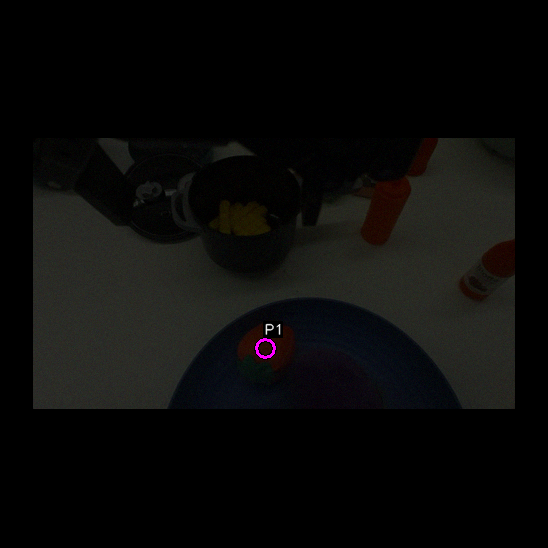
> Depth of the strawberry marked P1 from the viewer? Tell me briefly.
The camera is separated from the strawberry marked P1 by 268 mm.
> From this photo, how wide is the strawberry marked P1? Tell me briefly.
The strawberry marked P1 has a width of 47 mm.
